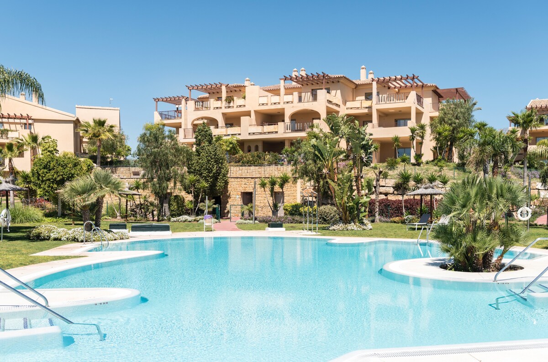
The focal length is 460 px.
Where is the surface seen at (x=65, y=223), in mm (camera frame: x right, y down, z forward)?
(-12392, 2519, 27578)

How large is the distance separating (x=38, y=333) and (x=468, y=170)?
104 ft

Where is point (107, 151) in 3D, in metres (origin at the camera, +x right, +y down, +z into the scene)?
(-17.52, -3.08, 48.94)

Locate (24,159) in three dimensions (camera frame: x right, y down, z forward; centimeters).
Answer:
(-2254, -194, 4200)

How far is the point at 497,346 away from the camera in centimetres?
631

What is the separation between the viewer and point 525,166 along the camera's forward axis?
80.9 ft

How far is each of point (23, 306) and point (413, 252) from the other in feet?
43.0

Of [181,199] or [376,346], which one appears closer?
[376,346]

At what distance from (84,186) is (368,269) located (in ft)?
42.7

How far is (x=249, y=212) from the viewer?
105 feet

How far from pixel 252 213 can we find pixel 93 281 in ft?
68.4

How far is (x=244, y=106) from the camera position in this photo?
46.6m

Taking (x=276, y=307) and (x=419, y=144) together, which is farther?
(x=419, y=144)

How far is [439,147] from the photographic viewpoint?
4000cm

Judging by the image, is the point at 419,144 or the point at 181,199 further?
the point at 419,144

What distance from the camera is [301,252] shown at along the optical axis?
17.5 meters

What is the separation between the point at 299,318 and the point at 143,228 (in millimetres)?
15855

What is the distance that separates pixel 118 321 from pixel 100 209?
13970mm

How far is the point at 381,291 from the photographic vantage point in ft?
35.5

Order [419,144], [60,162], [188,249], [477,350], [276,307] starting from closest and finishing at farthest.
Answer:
1. [477,350]
2. [276,307]
3. [188,249]
4. [60,162]
5. [419,144]

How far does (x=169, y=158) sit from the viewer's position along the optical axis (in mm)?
31156

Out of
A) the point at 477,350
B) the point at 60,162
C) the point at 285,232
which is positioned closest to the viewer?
the point at 477,350

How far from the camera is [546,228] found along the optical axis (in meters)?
24.0
